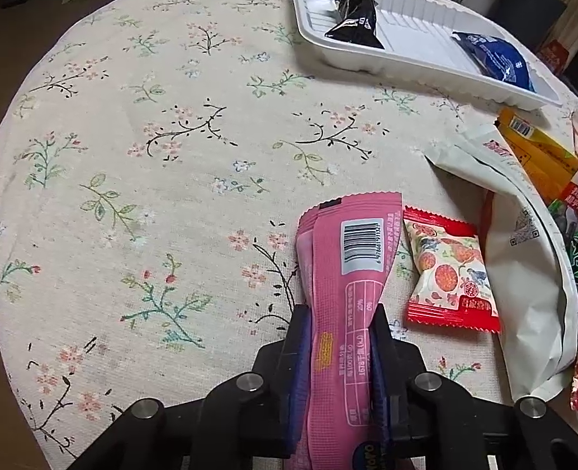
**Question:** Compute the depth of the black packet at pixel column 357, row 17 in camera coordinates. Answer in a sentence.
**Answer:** It's about 251 millimeters away.

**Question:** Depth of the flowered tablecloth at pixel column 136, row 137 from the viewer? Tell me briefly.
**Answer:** Depth: 181 millimeters.

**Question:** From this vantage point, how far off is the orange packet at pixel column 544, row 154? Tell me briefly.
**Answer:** Approximately 171 millimeters.

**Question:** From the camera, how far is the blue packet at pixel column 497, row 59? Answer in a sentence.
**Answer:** I'd say 291 millimeters.

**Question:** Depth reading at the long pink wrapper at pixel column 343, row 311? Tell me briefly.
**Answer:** Roughly 111 millimeters.

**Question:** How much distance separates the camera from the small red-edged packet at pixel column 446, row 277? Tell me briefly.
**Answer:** 145 millimeters, roughly.

